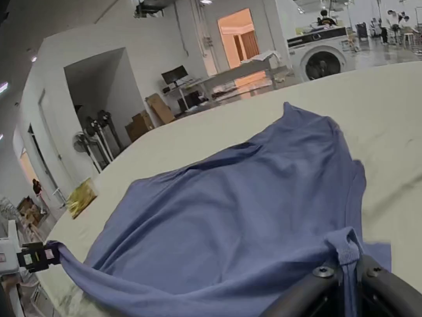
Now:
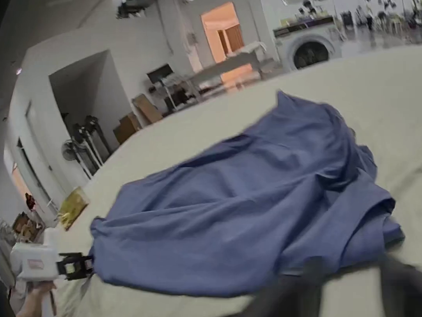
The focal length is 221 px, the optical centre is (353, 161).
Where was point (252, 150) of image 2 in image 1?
[256, 158]
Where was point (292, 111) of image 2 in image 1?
[296, 123]
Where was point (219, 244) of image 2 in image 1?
[219, 243]
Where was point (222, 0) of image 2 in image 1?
[239, 5]
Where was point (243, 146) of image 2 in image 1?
[249, 154]
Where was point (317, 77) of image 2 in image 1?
[324, 91]
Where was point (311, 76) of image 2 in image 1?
[319, 89]
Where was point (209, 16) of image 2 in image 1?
[226, 21]
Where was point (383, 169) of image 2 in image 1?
[373, 183]
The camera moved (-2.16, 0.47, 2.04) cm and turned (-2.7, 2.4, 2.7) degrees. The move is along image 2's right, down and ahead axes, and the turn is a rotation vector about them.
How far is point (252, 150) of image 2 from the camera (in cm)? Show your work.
Match in image 1: (256, 158)
Lens distortion: too large to triangulate
Estimated depth ≈ 37.3 cm
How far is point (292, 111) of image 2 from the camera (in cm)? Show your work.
Match in image 1: (296, 123)
Lens distortion: small
Without the rotation = (296, 123) rotated by (2.7, -2.4, -2.7) degrees = (283, 115)
Parallax in x = 283 - 292 = -9 px, too small to triangulate
Estimated depth ≈ 44.8 cm
